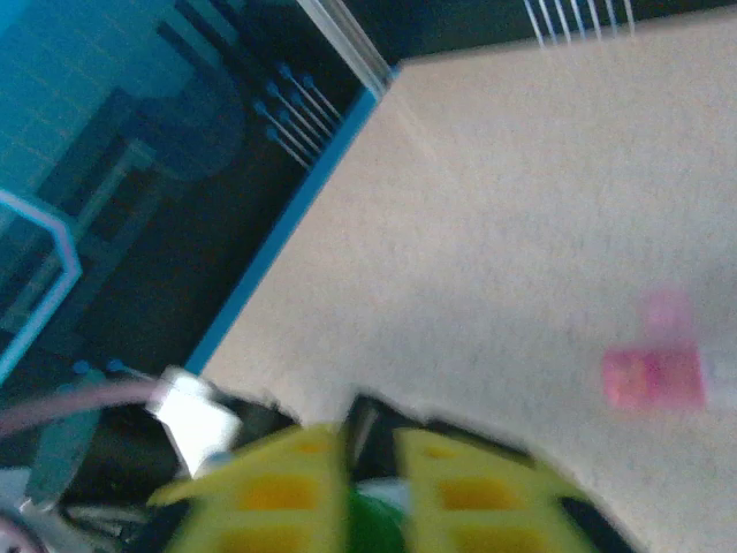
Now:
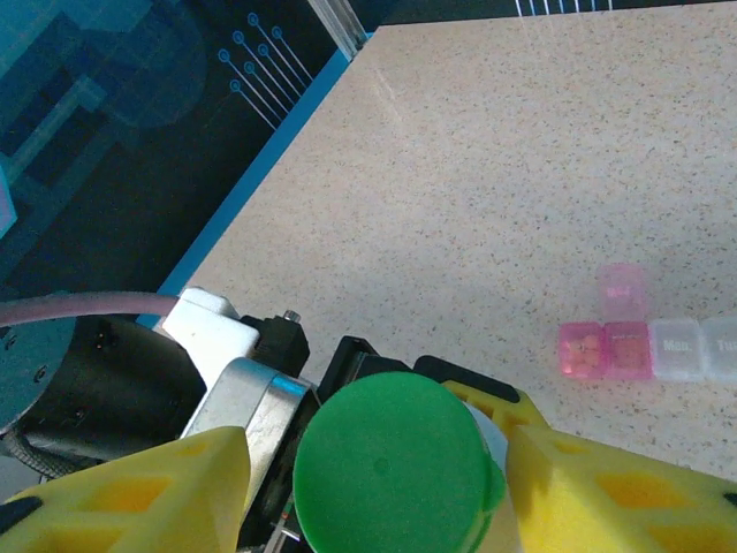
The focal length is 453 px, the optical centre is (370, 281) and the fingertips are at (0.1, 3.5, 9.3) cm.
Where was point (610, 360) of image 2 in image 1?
[660, 386]
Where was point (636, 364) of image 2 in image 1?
[687, 391]
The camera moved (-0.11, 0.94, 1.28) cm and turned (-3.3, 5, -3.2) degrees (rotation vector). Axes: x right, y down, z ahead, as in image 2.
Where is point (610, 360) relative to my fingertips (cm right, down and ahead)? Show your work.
Same point in image 1: (660, 386)
Lens distortion: small
Corrected for the turn = (660, 386) rotated by (3.3, -5, 3.2) degrees = (599, 368)
Shift in x = 599 − 610 = -11 px
Pixels from centre = 599 − 370 = 229 px
Depth = (focal length × move right − pixels from centre × move ahead) / shift = (453 × (-0.11) − 229 × 1.28) / (-11) = (-49.83 − 293.12) / (-11) = -342.95 / (-11) = 31.2 cm
Right of the camera ≈ 16.8 cm
Down from the camera ≈ 5.5 cm
From the fingertips = (right, down, depth) − fingertips = (16.8, 5.5, 31.2) − (0.1, 3.5, 9.3) = (16.7, 2.0, 21.9) cm
Between the fingers? no
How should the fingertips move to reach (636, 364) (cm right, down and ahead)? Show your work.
Same point in image 1: (687, 391)
Lens distortion: small
Corrected for the turn = (687, 391) rotated by (3.3, -5, 3.2) degrees = (623, 374)
Shift in x = 623 − 636 = -13 px
Pixels from centre = 623 − 370 = 253 px
Depth = (focal length × move right − pixels from centre × move ahead) / shift = (453 × (-0.11) − 253 × 1.28) / (-13) = (-49.83 − 323.84) / (-13) = -373.67 / (-13) = 28.7 cm
Right of the camera ≈ 17.0 cm
Down from the camera ≈ 5.4 cm
From the fingertips = (right, down, depth) − fingertips = (17.0, 5.4, 28.7) − (0.1, 3.5, 9.3) = (16.9, 1.9, 19.4) cm
Between the fingers? no
